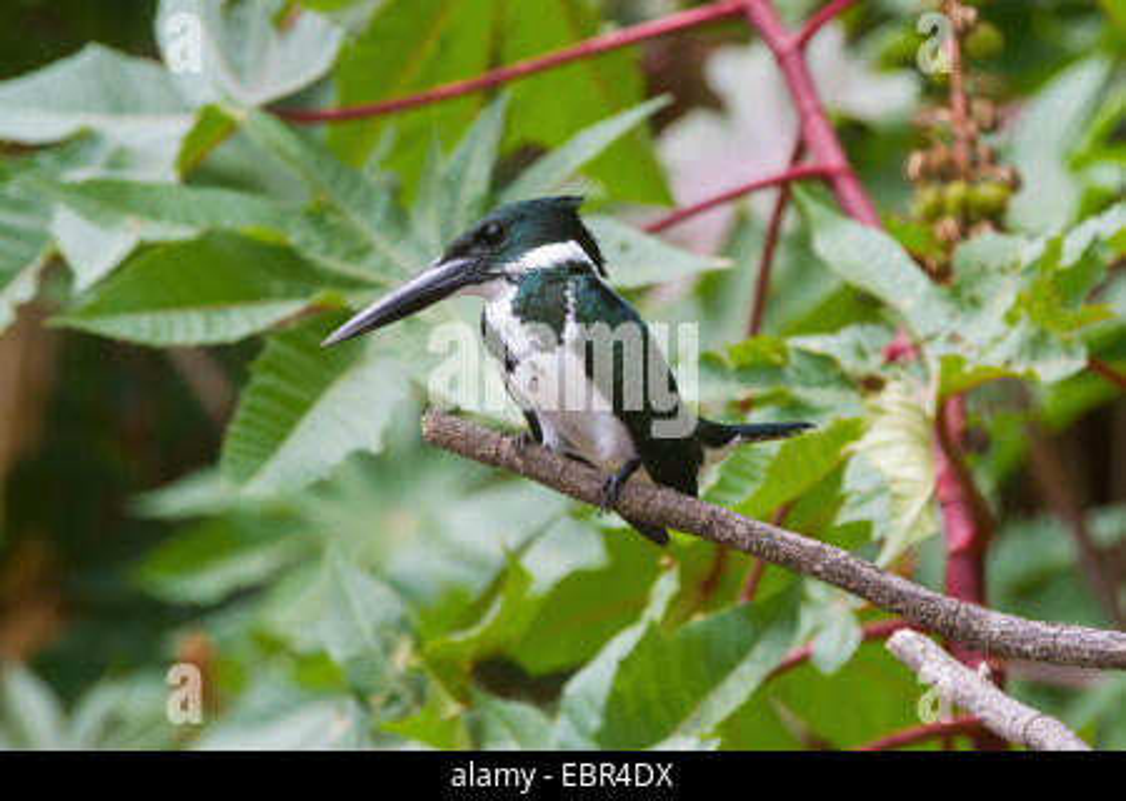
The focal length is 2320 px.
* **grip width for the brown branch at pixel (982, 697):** 1.4 centimeters.
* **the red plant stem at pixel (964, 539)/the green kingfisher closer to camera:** The green kingfisher.
